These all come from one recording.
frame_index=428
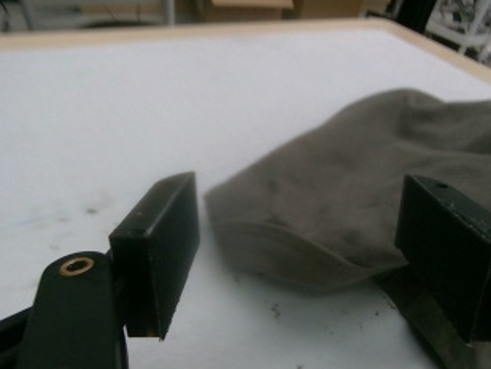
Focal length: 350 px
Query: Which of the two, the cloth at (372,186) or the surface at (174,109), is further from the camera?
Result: The surface at (174,109)
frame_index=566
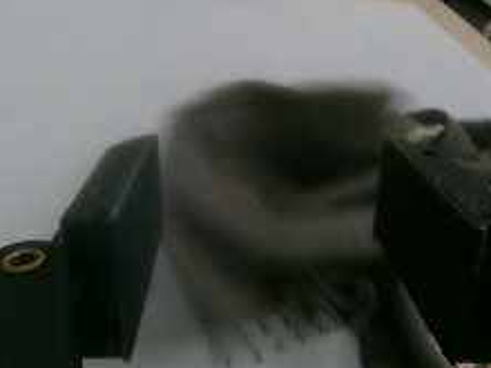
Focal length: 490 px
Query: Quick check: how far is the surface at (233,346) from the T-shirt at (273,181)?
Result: 93 mm
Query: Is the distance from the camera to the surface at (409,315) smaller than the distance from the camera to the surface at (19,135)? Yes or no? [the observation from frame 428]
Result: Yes
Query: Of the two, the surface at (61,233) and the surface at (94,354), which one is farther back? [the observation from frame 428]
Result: The surface at (61,233)
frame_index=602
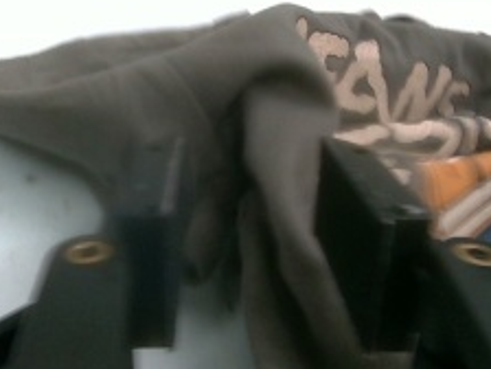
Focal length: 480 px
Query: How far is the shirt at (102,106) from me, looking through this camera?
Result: 150 mm
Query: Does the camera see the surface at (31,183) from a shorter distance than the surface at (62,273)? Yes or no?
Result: No
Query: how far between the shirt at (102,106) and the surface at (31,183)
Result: 39 mm
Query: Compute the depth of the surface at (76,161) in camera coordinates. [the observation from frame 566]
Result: 218 mm
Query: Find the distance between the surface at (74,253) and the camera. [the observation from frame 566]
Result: 73 mm
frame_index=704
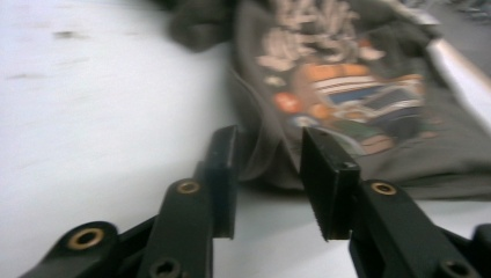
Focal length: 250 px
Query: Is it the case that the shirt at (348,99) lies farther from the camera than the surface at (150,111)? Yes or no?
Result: Yes
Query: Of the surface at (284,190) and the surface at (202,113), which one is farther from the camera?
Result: The surface at (202,113)
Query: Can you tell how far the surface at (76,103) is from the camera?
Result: 133 mm
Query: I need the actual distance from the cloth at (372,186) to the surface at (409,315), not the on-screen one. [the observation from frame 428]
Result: 62 mm
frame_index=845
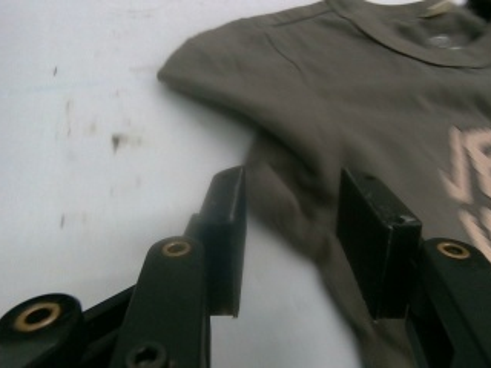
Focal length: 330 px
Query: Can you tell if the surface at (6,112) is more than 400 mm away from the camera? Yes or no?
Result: No
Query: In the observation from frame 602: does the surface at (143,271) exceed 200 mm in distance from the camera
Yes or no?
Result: No
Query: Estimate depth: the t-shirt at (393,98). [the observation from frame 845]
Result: 187 mm
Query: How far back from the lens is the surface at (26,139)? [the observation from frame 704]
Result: 114 mm
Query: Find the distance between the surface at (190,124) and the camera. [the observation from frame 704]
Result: 149 mm
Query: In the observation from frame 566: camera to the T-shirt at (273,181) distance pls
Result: 253 mm
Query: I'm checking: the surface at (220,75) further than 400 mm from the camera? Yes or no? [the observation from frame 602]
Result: No
